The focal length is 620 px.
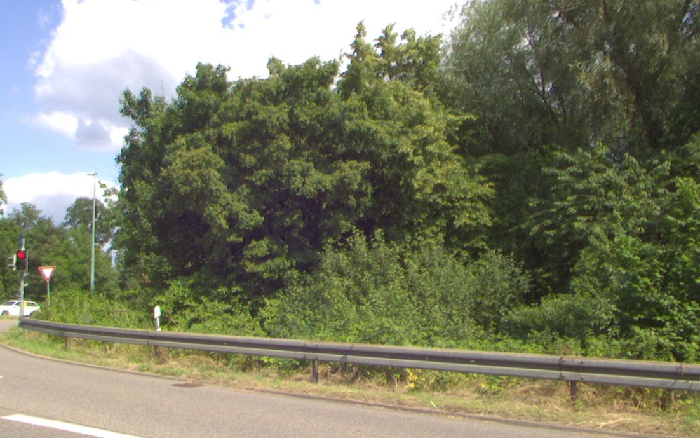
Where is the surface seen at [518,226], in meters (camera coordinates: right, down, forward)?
(6.41, 0.33, 25.06)

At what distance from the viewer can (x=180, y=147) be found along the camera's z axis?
2527 cm

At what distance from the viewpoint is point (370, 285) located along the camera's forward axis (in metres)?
17.7

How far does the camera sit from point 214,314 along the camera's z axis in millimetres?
21120

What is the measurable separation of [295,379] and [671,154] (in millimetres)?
15269

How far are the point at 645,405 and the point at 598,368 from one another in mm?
1057

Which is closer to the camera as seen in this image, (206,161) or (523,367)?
(523,367)

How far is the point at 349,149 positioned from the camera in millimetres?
22362

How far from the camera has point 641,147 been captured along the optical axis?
24.2m

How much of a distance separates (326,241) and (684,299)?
1293 cm

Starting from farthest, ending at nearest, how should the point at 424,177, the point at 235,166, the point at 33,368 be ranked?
the point at 235,166
the point at 424,177
the point at 33,368

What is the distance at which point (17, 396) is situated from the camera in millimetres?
8120

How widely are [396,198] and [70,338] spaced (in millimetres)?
13503

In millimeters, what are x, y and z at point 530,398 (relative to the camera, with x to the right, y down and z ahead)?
(2544, 2463, 9055)

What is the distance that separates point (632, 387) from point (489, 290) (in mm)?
11885

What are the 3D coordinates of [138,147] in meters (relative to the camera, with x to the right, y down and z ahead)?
(-10.49, -3.43, 30.38)

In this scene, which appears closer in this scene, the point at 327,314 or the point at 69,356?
the point at 69,356

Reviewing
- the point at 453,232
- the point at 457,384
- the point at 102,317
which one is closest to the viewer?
the point at 457,384

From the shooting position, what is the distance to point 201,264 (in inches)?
1055

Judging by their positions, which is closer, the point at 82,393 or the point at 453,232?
the point at 82,393

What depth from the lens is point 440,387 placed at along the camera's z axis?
9749mm

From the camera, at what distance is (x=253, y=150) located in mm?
23310

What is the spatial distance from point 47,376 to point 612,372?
29.6 ft
